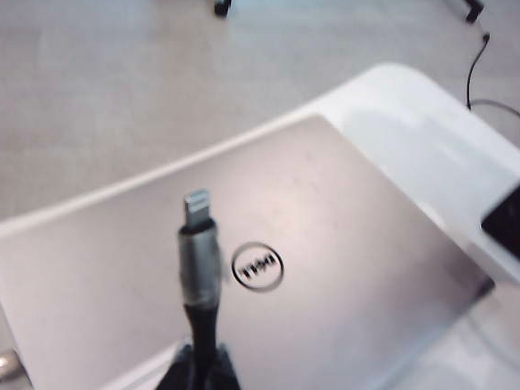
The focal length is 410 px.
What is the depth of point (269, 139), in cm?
39.5
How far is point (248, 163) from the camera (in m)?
0.372
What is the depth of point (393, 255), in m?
0.336
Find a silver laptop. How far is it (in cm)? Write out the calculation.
Pixel: (357, 282)
Endpoints: (32, 382), (431, 222)
Size in pixels = √((431 - 32)² + (382 - 222)²) = 430 px
Real size ≈ 32.2 cm
Distance = focal length · real size / size in pixels = 410 · 32.2 / 430 = 30.7 cm
